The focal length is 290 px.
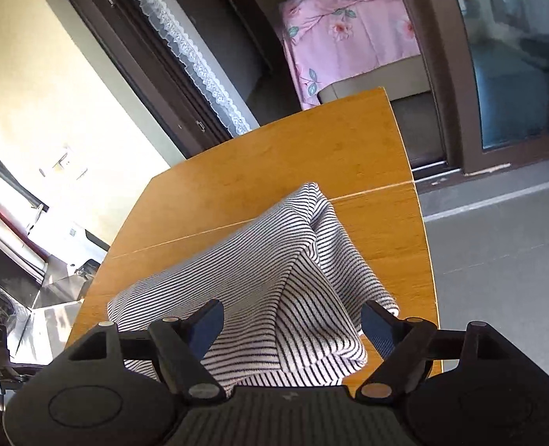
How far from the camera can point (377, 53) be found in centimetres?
107.6

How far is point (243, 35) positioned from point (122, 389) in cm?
323.2

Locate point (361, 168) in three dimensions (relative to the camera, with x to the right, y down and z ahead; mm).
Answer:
(98, -62, 317)

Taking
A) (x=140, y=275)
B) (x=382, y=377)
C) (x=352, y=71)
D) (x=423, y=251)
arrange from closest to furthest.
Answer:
(x=382, y=377) < (x=423, y=251) < (x=140, y=275) < (x=352, y=71)

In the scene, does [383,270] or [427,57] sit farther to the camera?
[427,57]

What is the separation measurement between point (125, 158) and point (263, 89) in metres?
1.988

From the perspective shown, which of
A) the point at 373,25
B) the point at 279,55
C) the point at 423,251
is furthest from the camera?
the point at 279,55

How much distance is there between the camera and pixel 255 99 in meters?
2.349

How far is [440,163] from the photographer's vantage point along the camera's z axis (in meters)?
0.855

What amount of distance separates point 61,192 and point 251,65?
7.370 feet

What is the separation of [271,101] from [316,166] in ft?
6.523

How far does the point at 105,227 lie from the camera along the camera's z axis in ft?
3.460

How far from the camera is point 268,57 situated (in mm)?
2849

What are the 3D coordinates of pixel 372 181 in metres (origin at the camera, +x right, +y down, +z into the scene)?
(0.102, -0.044, 0.293)

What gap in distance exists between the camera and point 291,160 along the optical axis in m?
0.406

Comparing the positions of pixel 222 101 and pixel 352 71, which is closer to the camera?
pixel 222 101

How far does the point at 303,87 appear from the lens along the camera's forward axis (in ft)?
4.040

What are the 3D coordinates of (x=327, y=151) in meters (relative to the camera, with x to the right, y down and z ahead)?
(0.070, -0.095, 0.376)

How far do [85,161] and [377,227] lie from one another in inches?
37.46

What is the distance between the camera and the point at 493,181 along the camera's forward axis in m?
0.754

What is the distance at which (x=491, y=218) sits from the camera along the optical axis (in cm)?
70.5

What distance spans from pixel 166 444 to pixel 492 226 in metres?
0.928
